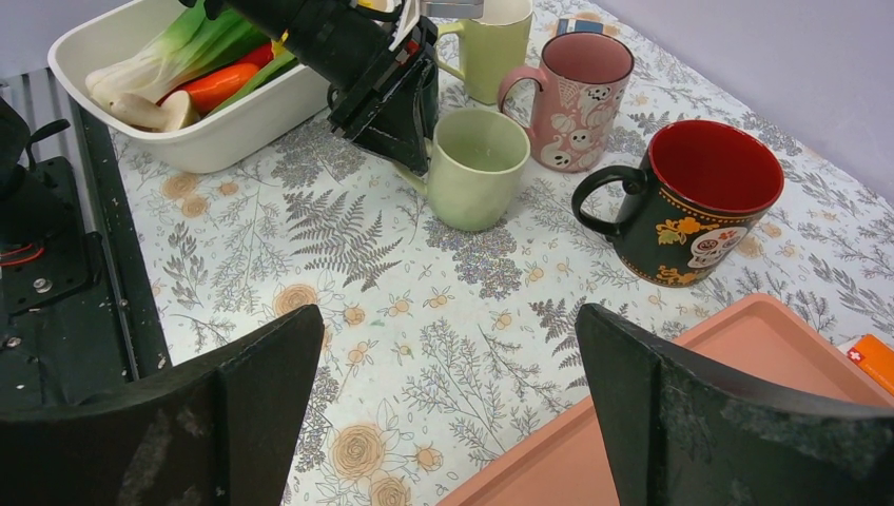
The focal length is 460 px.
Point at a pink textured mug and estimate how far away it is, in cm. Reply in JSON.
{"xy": [590, 65], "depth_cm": 46.4}
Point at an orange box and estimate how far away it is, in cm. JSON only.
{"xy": [870, 353], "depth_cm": 35.3}
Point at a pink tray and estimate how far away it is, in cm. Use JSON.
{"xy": [755, 336], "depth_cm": 38.0}
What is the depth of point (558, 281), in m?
0.43
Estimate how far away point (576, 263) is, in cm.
44.3
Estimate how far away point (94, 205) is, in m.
0.49
